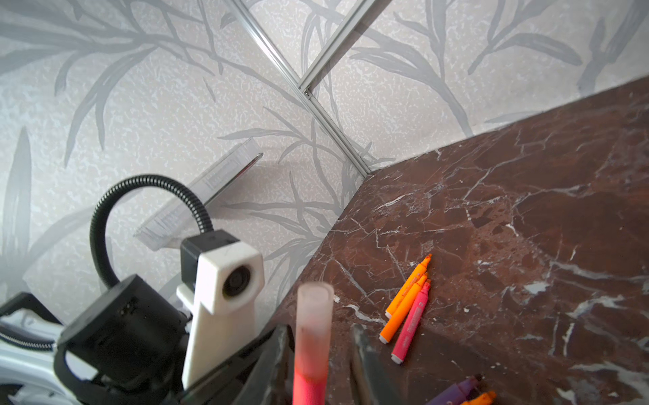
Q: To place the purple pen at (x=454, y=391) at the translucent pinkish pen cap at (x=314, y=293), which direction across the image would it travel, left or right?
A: left
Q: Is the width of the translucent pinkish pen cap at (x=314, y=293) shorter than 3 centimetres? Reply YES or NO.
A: YES
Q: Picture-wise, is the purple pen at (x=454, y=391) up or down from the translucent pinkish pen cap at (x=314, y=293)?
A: down
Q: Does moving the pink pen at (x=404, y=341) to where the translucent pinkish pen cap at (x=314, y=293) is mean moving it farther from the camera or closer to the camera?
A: closer
